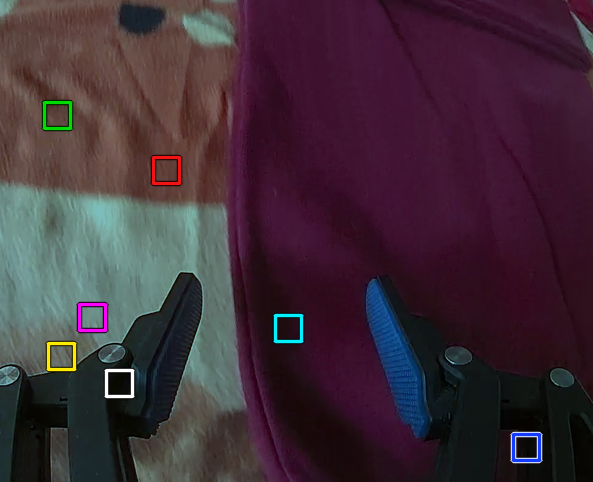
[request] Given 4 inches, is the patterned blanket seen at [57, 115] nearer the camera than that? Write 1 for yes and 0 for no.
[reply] 0
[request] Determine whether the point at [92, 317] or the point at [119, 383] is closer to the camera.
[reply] The point at [119, 383].
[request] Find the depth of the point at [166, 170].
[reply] Around 6.0 inches.
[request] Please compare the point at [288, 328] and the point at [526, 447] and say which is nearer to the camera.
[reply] The point at [526, 447].
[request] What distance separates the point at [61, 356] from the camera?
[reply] Around 4.7 inches.
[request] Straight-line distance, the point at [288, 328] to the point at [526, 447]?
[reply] Around 3.7 inches.
